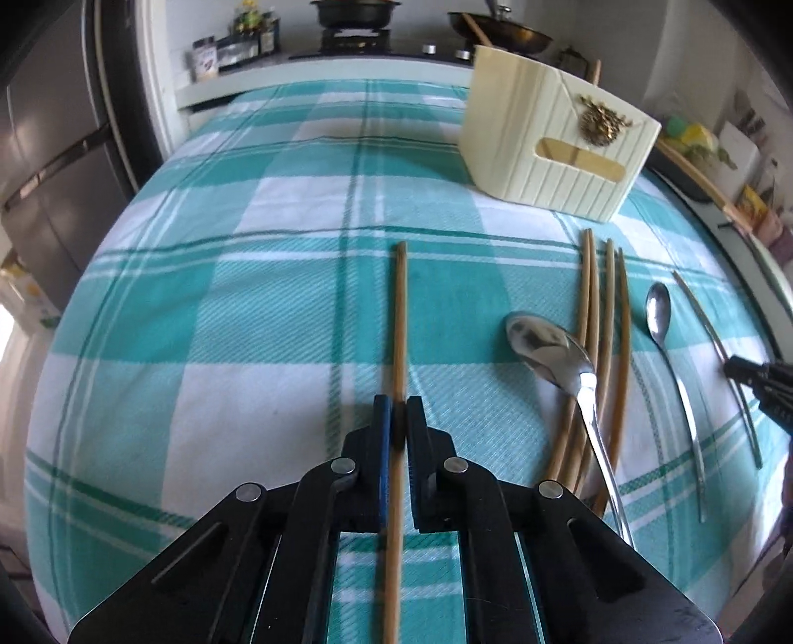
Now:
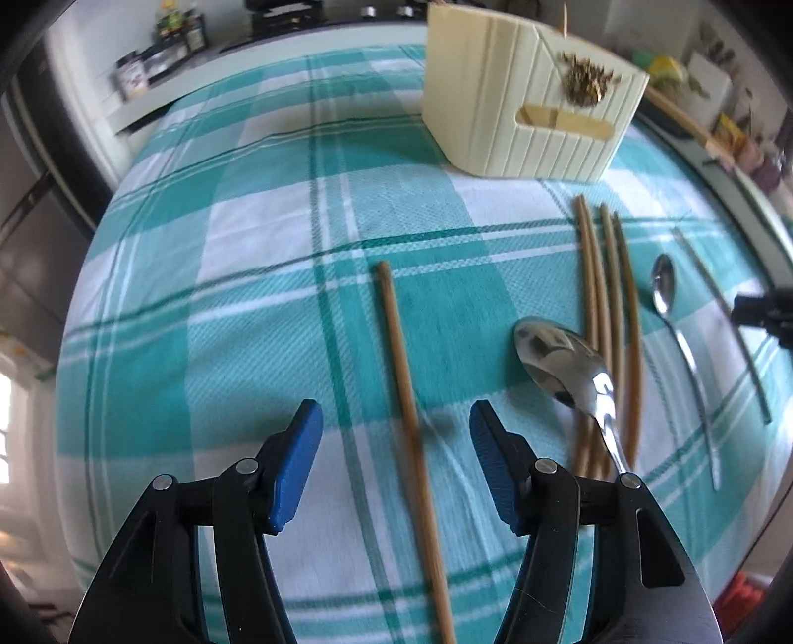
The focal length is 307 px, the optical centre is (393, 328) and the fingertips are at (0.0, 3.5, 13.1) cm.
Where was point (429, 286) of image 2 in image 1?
[436, 270]
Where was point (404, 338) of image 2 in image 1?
[407, 304]
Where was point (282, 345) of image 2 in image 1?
[296, 289]
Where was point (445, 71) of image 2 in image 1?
[480, 103]
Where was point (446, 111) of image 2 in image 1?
[477, 139]
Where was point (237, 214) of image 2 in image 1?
[281, 190]
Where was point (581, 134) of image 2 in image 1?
[594, 173]
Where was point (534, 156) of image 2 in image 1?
[549, 187]
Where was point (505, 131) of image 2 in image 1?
[524, 159]
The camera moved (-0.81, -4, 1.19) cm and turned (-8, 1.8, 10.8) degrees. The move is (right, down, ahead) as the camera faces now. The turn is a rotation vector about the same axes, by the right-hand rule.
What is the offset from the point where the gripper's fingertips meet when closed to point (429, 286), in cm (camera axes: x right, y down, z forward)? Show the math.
In image 1: (436, 270)
Lens distortion: small
Without the rotation = (436, 270) rotated by (8, -1.8, -10.8) degrees = (412, 218)
Shift in y = 218 − 286 = -68 px
Pixels from centre = 218 − 328 = -110 px
Depth = (focal length × move down − pixels from centre × move ahead) / shift = (307 × (-4) − (-110) × 1.19) / (-68) = (-1228 − (-130.9)) / (-68) = -1097.1 / (-68) = 16.1 cm
Right of the camera = (x − centre x) × depth / focal length = (429 − 393) × 16.1 / 307 = 1.9 cm
Down from the camera = (y − centre y) × depth / focal length = (286 − 328) × 16.1 / 307 = -2.2 cm
From the fingertips = (right, down, depth) − fingertips = (1.9, -2.2, 16.1) − (0.0, 3.5, 13.1) = (1.9, -5.7, 3.0) cm
Between the fingers? no
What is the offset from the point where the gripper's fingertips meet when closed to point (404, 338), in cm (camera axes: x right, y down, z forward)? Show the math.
In image 1: (407, 304)
Lens distortion: small
Without the rotation = (407, 304) rotated by (8, -1.8, -10.8) degrees = (389, 259)
Shift in y = 259 − 338 = -79 px
Pixels from centre = 259 − 328 = -69 px
Depth = (focal length × move down − pixels from centre × move ahead) / shift = (307 × (-4) − (-69) × 1.19) / (-79) = (-1228 − (-82.11)) / (-79) = -1145.89 / (-79) = 14.5 cm
Right of the camera = (x − centre x) × depth / focal length = (404 − 393) × 14.5 / 307 = 0.5 cm
Down from the camera = (y − centre y) × depth / focal length = (338 − 328) × 14.5 / 307 = 0.5 cm
From the fingertips = (right, down, depth) − fingertips = (0.5, 0.5, 14.5) − (0.0, 3.5, 13.1) = (0.5, -3.0, 1.4) cm
Between the fingers? no
